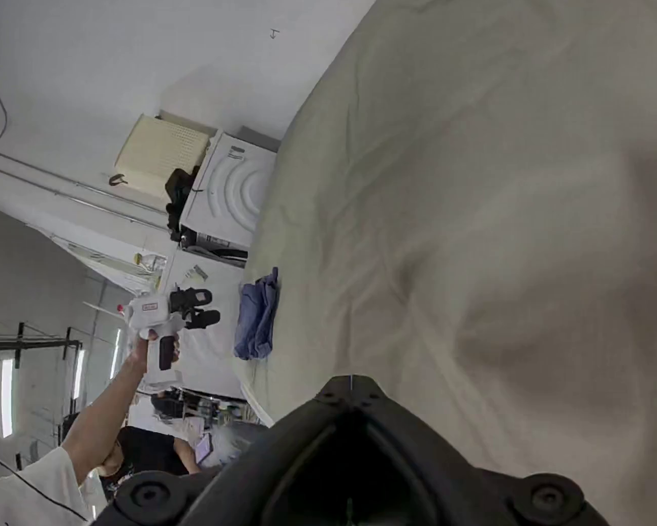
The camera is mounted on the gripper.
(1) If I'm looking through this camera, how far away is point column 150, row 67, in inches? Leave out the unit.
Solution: 41.4
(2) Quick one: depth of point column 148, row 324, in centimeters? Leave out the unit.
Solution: 50.5
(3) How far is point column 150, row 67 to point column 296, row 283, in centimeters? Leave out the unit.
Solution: 144.5
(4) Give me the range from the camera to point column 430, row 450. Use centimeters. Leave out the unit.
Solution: 6.1
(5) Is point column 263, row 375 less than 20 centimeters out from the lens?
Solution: No.
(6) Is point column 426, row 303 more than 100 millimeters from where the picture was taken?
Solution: Yes.
